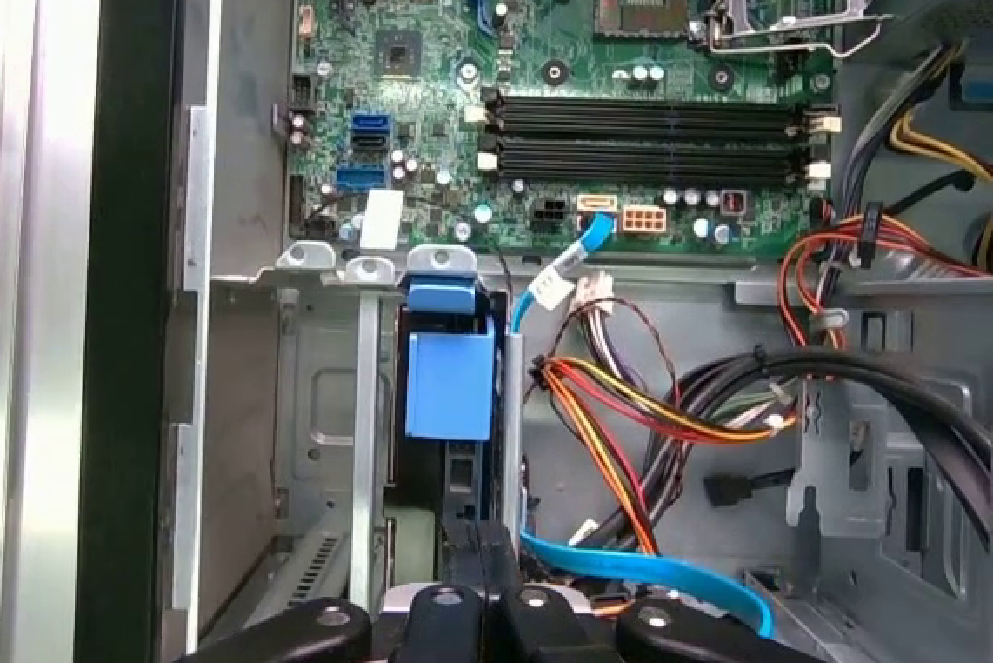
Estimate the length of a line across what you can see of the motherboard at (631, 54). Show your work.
True span ~ 24.7 cm
Edge pixels: (295, 46), (834, 60)
Span in the image = sqrt((834 - 295)**2 + (60 - 46)**2) = 539 px
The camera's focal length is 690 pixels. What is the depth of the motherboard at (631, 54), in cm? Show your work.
Depth = focal length * true span / span in the image = 690 * 24.7 / 539 = 31.6 cm
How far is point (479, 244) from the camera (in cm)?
31.6
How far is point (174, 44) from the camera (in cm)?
16.4
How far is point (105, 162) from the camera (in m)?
0.162
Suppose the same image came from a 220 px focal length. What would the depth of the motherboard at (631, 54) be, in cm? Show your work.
Depth = focal length * true span / span in the image = 220 * 24.7 / 539 = 10.1 cm
